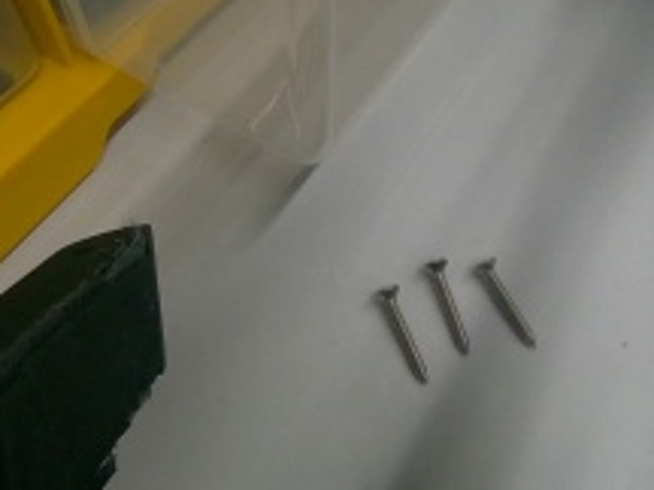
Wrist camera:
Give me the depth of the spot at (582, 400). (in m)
It's roughly 0.156 metres from the lens.
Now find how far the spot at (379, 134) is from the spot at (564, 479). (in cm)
About 10.7 centimetres apart.
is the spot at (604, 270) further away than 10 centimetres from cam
yes
